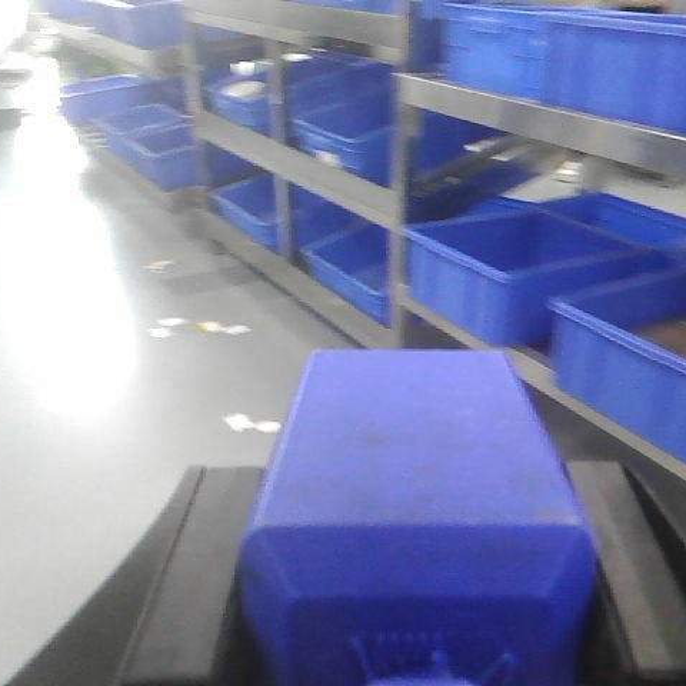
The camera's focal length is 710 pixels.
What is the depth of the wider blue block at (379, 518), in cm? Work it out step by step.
True span ≈ 4.1 cm
Opposite edges: (252, 518), (585, 518)
Span in pixels = 585 - 252 = 333 px
Distance = focal length · true span / span in pixels = 710 · 4.1 / 333 = 8.7 cm
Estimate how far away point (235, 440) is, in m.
2.043
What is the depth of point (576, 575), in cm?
8.5
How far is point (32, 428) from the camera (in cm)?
207.1
